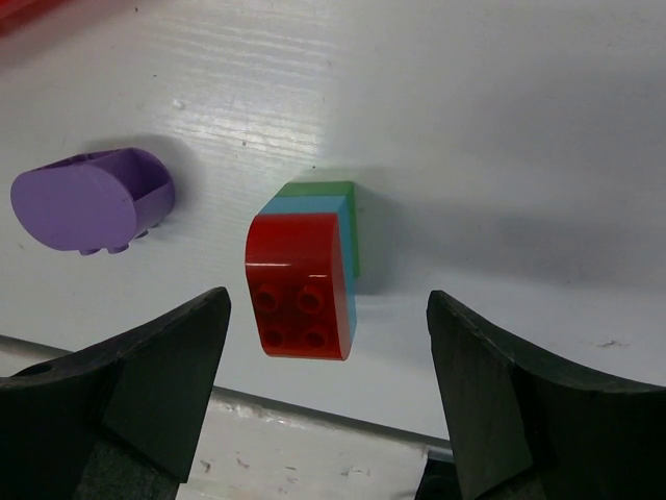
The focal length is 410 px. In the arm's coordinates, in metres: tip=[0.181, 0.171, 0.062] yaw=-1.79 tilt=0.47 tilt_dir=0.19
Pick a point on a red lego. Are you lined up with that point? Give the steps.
Red lego: pixel (295, 273)
Going straight down, the gripper lands at: (326, 298)
Gap right in the image ≈ -0.010 m
Gap up in the image ≈ 0.012 m
Image right, in the arm's axes = (cos(yaw), sin(yaw)) = (cos(-1.79), sin(-1.79)) = (-0.217, -0.976)
Image up, in the arm's axes = (-sin(yaw), cos(yaw)) = (0.976, -0.217)
Move = gap right × image right + gap up × image up = -0.010 × (-0.217, -0.976) + 0.012 × (0.976, -0.217) = (0.014, 0.007) m
New position = tip + move = (0.181, 0.171) + (0.014, 0.007) = (0.195, 0.178) m
Length of the move = √(0.014² + 0.007²) = 0.016 m
Lined up (within 0.02 m)? 0.016 < 0.02, so yes
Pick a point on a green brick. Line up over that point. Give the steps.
Green brick: pixel (340, 188)
Going straight down, the gripper lands at: (326, 298)
Gap right in the image ≈ -0.004 m
Gap up in the image ≈ 0.029 m
Image right, in the arm's axes = (cos(yaw), sin(yaw)) = (cos(-1.79), sin(-1.79)) = (-0.217, -0.976)
Image up, in the arm's axes = (-sin(yaw), cos(yaw)) = (0.976, -0.217)
Move = gap right × image right + gap up × image up = -0.004 × (-0.217, -0.976) + 0.029 × (0.976, -0.217) = (0.029, -0.002) m
New position = tip + move = (0.181, 0.171) + (0.029, -0.002) = (0.210, 0.169) m
Length of the move = √(0.029² + (-0.002)²) = 0.029 m
Lined up before the move (within 0.02 m)? 0.029 ≥ 0.02, so no
